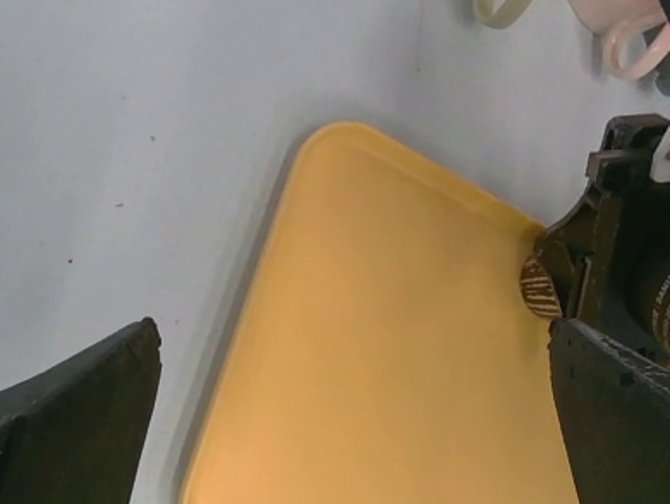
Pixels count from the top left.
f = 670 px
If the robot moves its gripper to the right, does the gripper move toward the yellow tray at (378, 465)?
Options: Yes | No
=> Yes
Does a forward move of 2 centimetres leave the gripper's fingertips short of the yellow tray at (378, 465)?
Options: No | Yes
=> Yes
